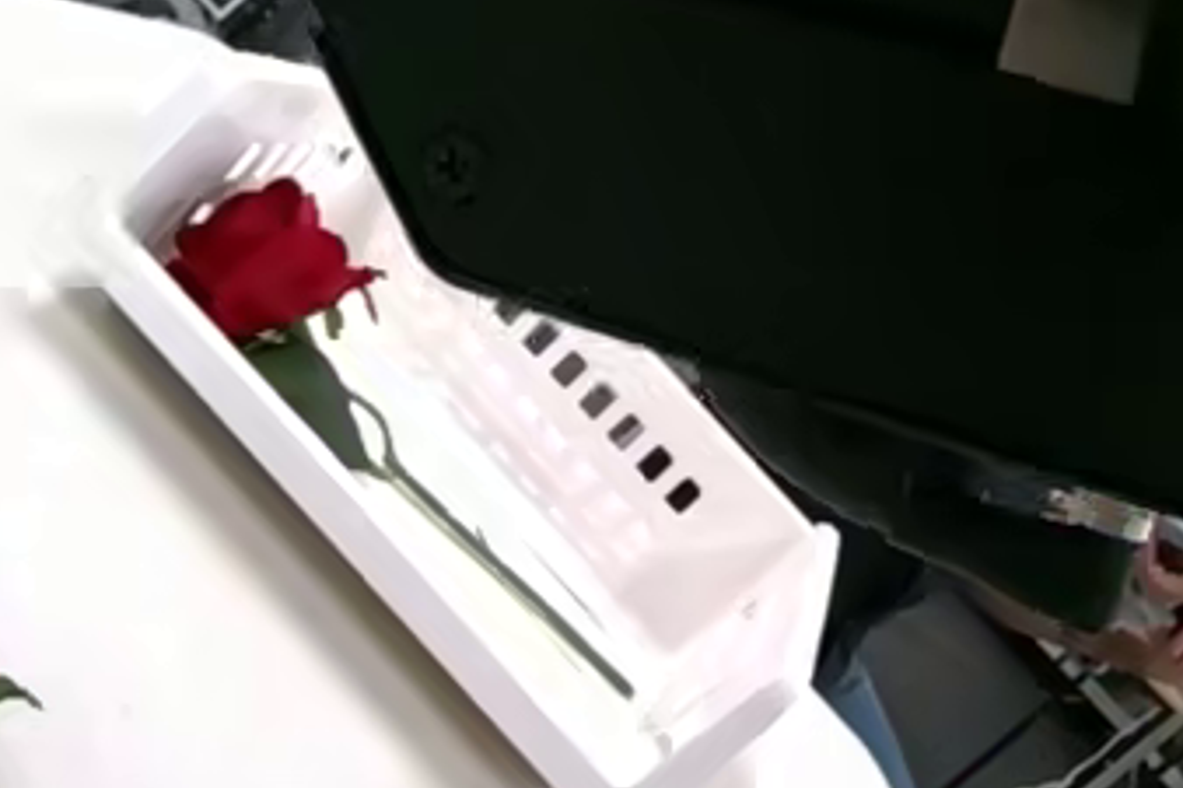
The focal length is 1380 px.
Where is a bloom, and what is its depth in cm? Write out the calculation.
Location: (264, 260)
Edges: (217, 208), (309, 314)
Size in pixels = √((309 - 217)² + (314 - 208)²) = 140 px
Actual size ≈ 6.3 cm
Distance = focal length · actual size / size in pixels = 1380 · 6.3 / 140 = 62.1 cm
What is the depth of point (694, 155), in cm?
8.3
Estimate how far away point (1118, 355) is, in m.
0.08
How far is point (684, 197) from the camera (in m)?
0.08
